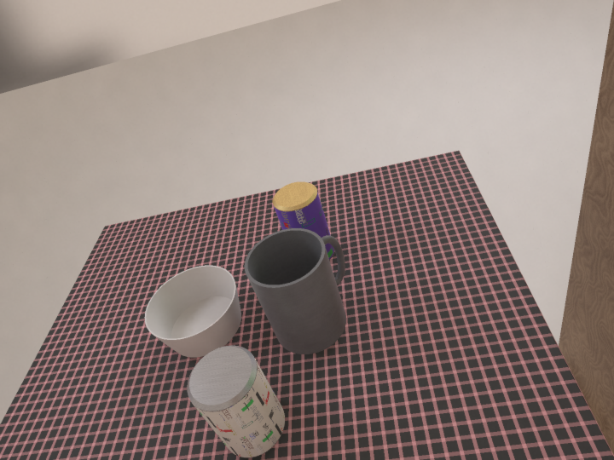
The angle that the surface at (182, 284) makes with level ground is 78°.
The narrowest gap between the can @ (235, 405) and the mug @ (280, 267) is 65mm.
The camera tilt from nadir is 52°.
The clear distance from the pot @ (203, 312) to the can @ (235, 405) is 83mm.
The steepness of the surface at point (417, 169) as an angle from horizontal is 0°.
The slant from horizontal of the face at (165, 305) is 78°.
